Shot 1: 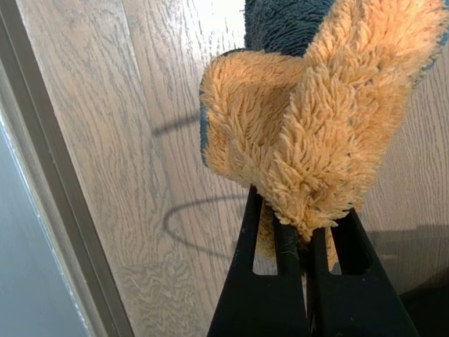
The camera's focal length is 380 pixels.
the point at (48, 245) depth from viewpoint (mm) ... 512
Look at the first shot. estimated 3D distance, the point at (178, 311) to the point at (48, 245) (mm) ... 246
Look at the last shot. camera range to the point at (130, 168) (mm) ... 543
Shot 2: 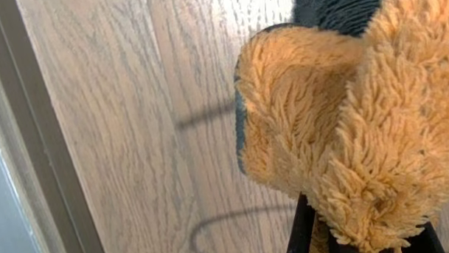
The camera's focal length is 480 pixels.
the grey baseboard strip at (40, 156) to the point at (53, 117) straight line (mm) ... 47
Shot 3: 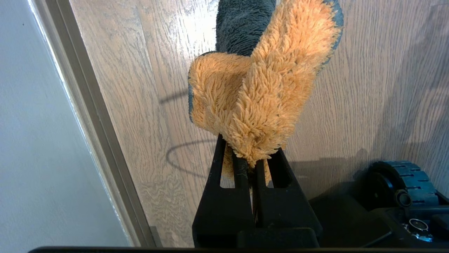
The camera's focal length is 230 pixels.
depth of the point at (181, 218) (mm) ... 653
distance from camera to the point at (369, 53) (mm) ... 456
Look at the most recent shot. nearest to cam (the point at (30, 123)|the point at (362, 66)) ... point at (30, 123)
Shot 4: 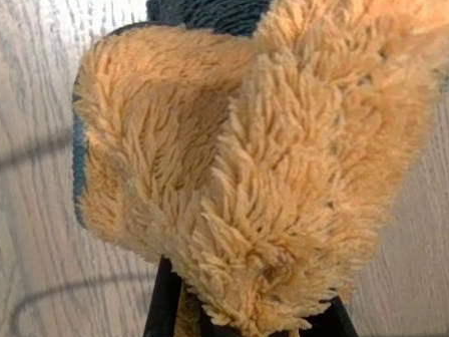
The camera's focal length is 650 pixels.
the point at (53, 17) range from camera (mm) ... 467
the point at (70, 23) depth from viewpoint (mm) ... 470
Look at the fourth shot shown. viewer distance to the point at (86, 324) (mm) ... 546
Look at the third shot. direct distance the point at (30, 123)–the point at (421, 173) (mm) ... 702
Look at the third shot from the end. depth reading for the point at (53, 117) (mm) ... 539
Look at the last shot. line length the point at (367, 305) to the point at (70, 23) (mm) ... 325
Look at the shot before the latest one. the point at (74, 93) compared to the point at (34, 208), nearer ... point at (34, 208)
